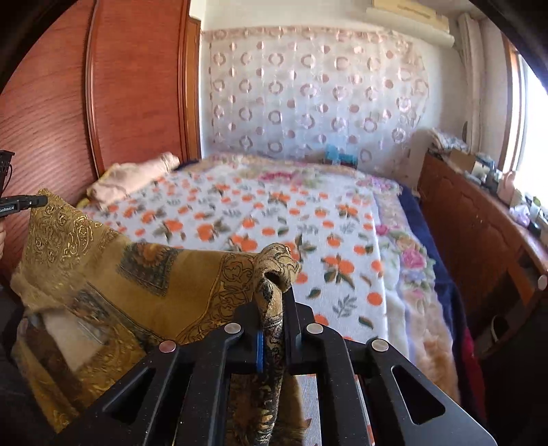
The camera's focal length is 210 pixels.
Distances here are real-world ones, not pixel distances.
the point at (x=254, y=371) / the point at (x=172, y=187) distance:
45.3 cm
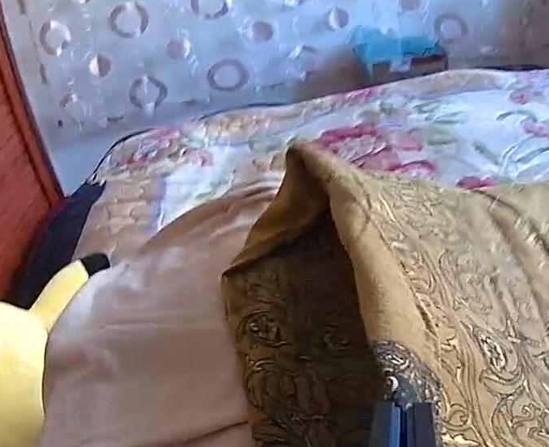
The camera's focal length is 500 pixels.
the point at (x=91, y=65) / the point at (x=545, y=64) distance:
191.0 cm
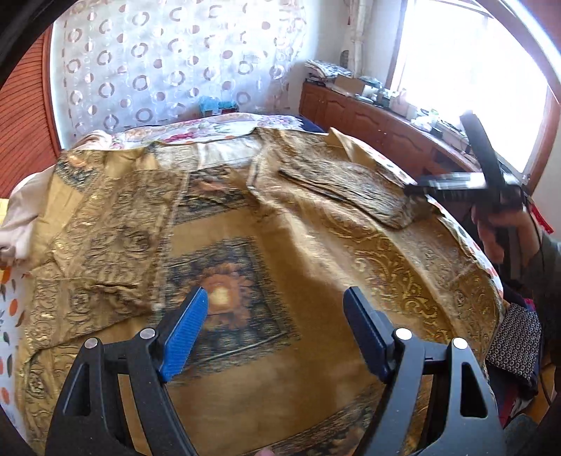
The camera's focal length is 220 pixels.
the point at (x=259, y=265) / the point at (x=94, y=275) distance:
14.1 cm
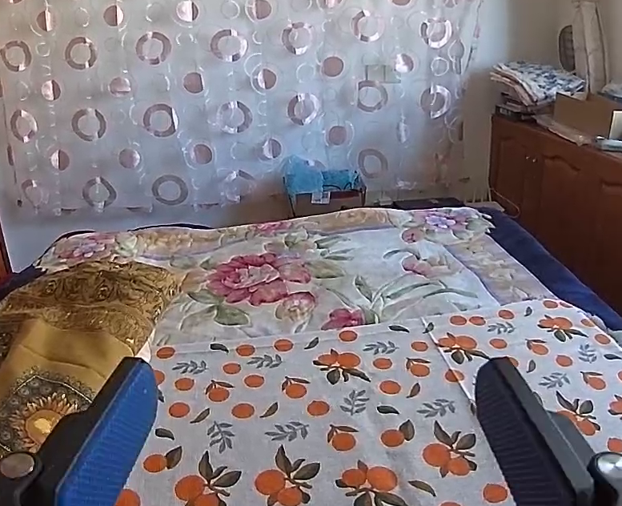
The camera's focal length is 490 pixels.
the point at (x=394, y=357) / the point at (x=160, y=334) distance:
64.3 cm
